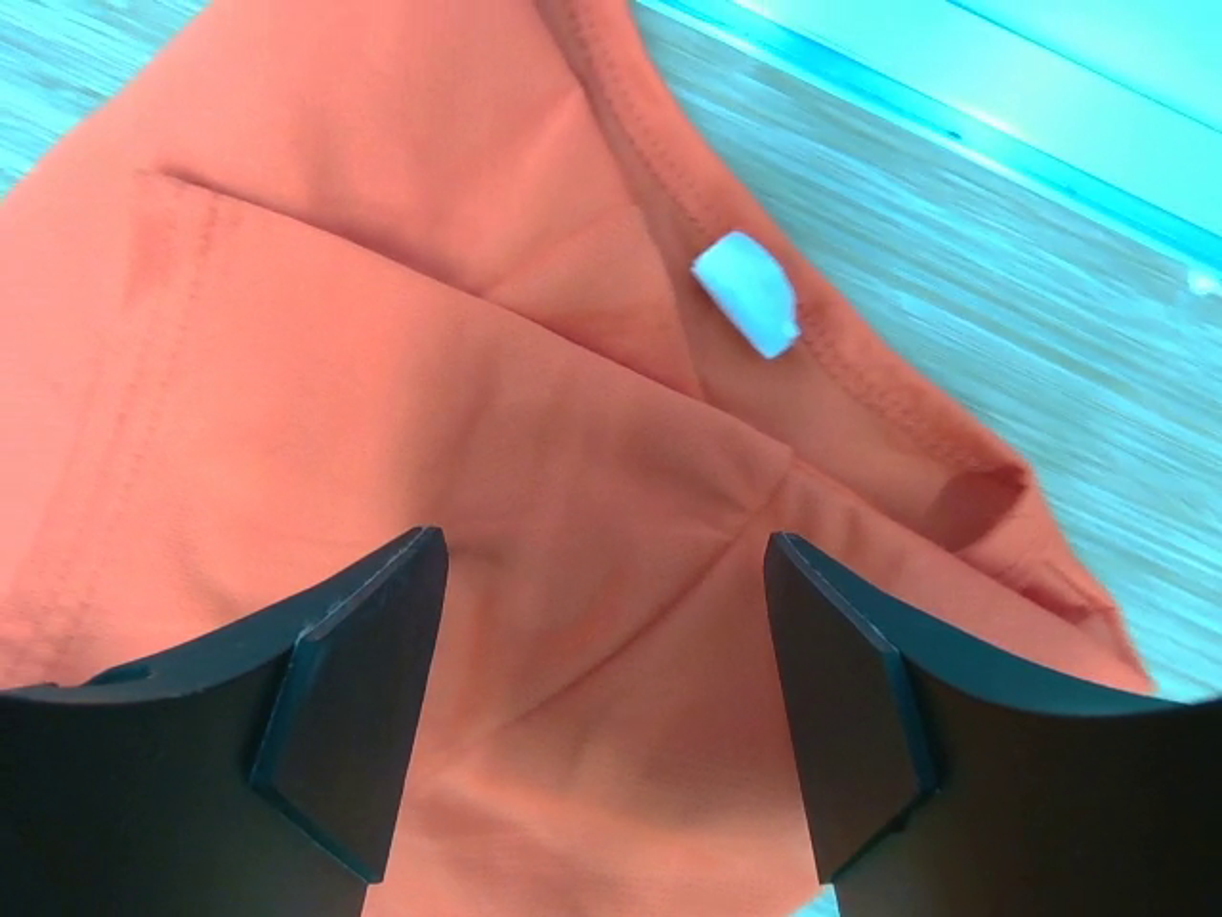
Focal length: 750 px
1. Do you know how wide the small white tag at [749, 285] is?
Roughly 1.5 centimetres.
2. I'd like the distance from the camera to the pinched orange cloth at [350, 285].
I'd say 15.4 centimetres.
3. Compute the real length of the small white tag at [749, 285].
2.6 centimetres.
4. How far into the scene is the small white tag at [749, 285], counting from the camera?
I'd estimate 15.2 centimetres.
